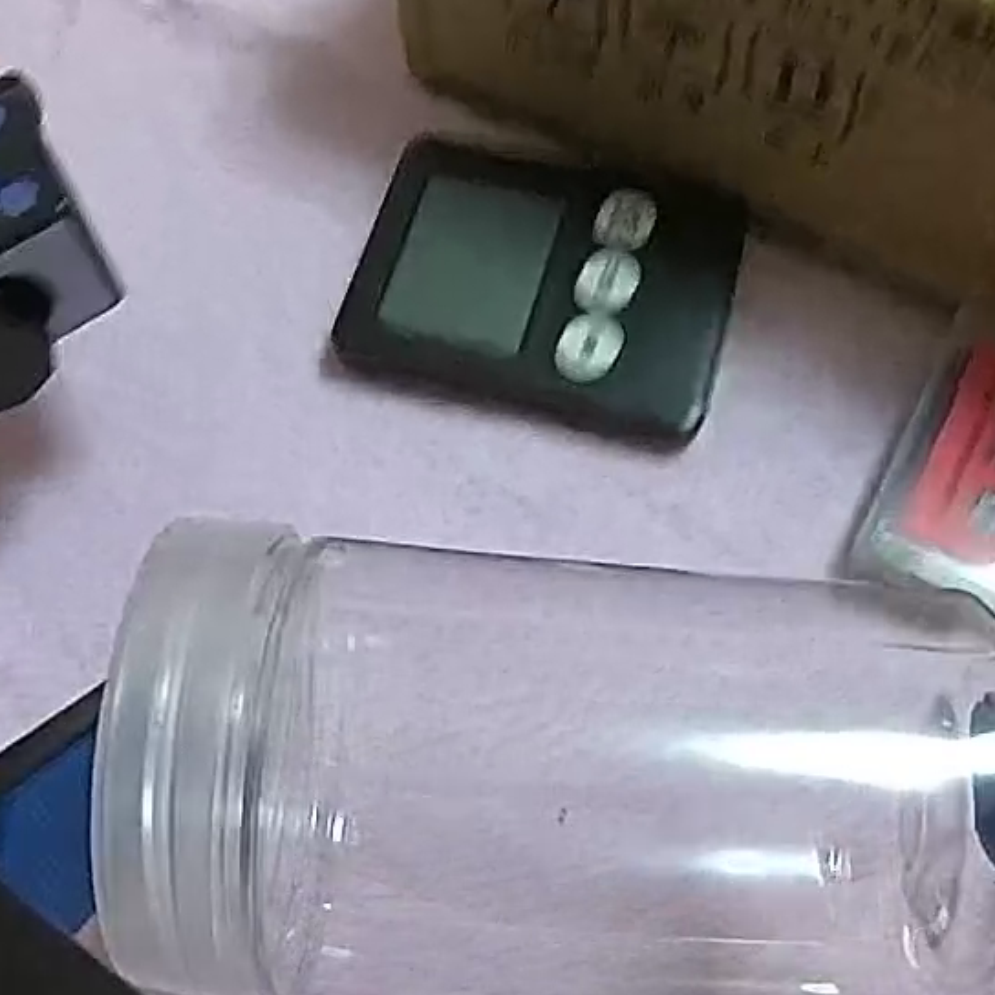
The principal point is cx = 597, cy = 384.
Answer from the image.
Using a camera-centered coordinate system with x right, y down, z forward, where is the black timer, in centimetres?
-0.3, -1.7, 24.6

